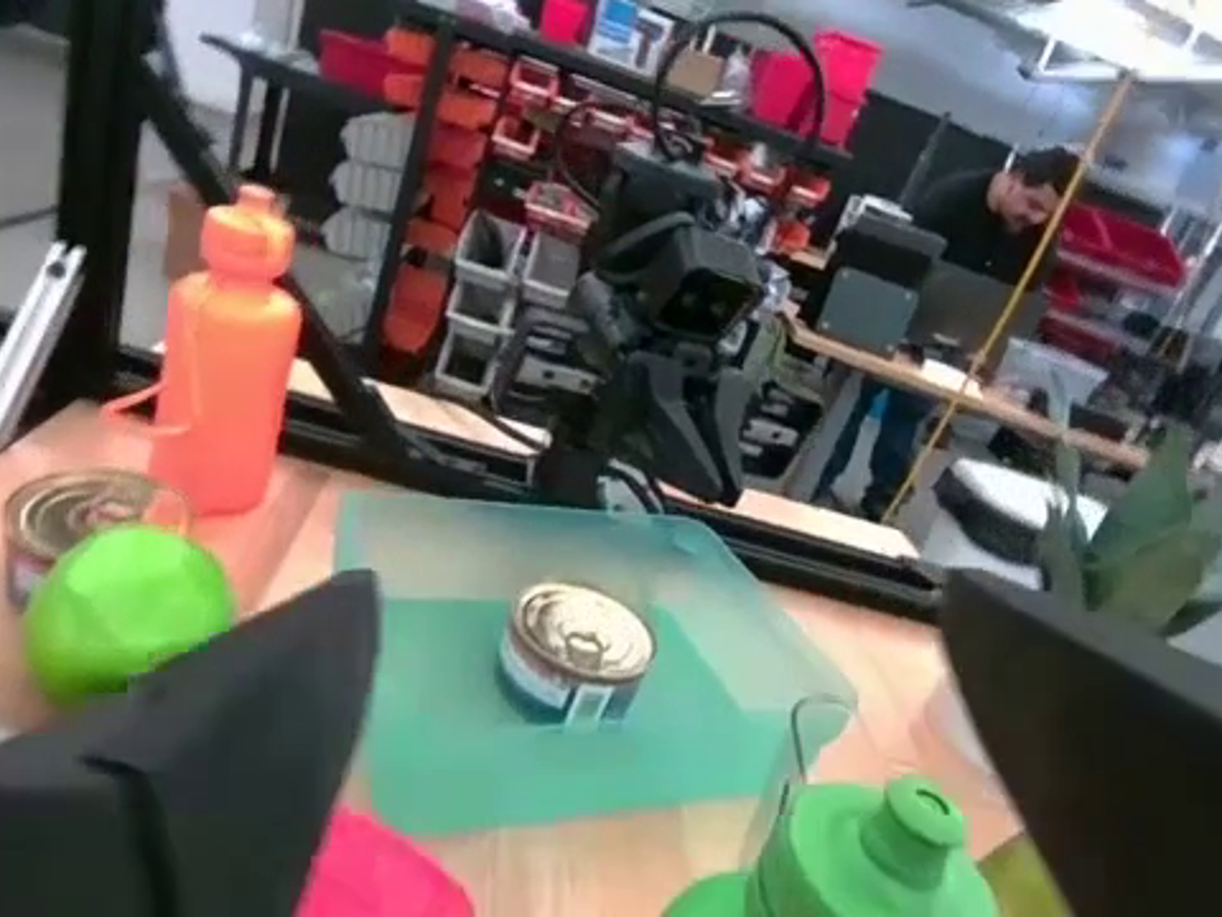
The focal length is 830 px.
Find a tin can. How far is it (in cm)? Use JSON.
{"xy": [579, 640], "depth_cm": 44.1}
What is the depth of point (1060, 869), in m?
0.084
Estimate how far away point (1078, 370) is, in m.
2.231
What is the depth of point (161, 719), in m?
0.065
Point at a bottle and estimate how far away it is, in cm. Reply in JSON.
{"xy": [232, 317], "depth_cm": 45.3}
